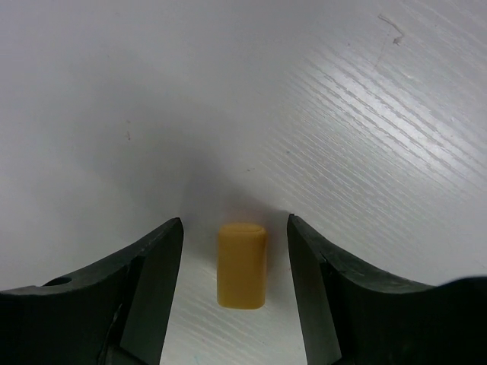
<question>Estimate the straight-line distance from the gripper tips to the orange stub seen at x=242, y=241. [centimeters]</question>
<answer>1.4 cm</answer>
